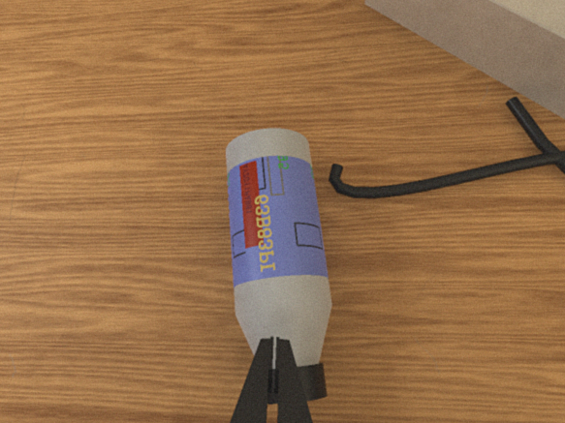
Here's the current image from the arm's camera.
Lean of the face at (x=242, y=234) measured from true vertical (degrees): 52
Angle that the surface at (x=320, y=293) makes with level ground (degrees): 53
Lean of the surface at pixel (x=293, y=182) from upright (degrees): 57
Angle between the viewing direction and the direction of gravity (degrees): 19
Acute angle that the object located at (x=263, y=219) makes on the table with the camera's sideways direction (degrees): 84
